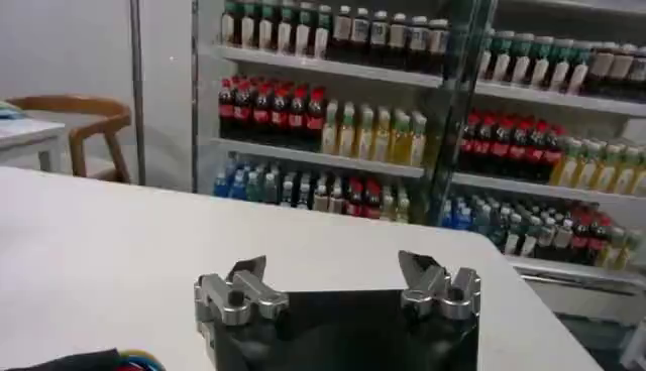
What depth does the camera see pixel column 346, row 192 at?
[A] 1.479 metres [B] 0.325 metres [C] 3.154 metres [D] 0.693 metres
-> [A]
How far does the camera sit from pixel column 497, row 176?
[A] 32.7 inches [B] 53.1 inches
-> [B]
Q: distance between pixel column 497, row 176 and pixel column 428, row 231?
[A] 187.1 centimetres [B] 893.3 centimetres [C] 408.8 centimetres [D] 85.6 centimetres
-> [D]
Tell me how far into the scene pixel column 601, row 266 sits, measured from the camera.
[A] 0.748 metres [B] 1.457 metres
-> [B]
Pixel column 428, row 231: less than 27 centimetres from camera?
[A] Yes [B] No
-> [B]
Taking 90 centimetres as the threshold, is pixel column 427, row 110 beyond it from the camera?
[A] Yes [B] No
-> [A]
